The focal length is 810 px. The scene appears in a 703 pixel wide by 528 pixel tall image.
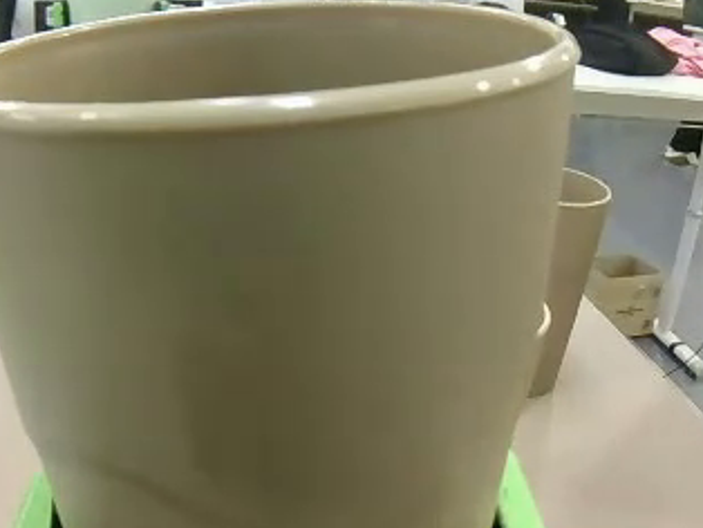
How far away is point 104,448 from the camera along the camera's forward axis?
7.8 centimetres

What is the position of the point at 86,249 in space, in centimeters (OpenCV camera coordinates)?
(-2.2, -0.1, 6.5)

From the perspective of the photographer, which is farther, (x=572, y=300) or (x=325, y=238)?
(x=572, y=300)

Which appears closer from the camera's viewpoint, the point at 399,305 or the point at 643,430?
the point at 399,305

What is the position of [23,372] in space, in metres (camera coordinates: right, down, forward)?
(-0.035, 0.012, 0.080)

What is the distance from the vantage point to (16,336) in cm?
7.6

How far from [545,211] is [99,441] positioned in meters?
0.05

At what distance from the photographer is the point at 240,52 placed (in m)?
0.12

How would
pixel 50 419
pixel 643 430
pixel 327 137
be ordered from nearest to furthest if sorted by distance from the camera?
pixel 327 137 < pixel 50 419 < pixel 643 430

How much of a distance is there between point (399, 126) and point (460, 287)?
0.70 inches

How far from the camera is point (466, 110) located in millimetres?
65

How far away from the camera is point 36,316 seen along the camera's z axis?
0.237 feet

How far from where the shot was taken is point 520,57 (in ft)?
0.32

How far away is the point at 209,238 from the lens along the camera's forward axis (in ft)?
0.21

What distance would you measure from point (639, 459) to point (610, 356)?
144mm

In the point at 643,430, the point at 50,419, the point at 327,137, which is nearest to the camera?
the point at 327,137

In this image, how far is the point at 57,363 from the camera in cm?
7.4

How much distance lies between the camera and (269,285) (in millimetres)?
66

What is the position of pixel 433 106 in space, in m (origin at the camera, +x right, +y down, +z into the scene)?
(0.007, -0.012, 0.063)

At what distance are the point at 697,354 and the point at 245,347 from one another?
2731 mm

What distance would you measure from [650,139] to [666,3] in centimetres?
99.5

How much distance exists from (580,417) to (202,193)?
0.57 meters
